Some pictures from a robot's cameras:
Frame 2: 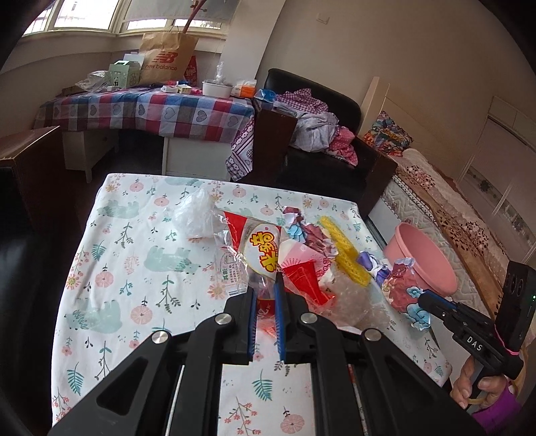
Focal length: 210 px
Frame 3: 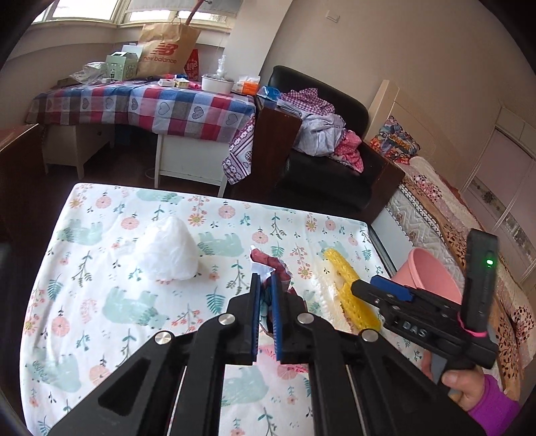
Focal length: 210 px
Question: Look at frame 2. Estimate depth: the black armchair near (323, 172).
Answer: It's roughly 105.5 cm from the lens.

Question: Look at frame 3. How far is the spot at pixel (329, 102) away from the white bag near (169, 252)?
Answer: Somewhere around 142.9 cm.

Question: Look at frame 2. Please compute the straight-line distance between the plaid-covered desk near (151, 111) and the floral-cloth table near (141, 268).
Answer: Roughly 86.0 cm in a straight line.

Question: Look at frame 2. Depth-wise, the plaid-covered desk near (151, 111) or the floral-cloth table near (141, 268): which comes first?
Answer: Going with the floral-cloth table.

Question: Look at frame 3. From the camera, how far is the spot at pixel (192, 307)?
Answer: It's about 18.1 cm away.

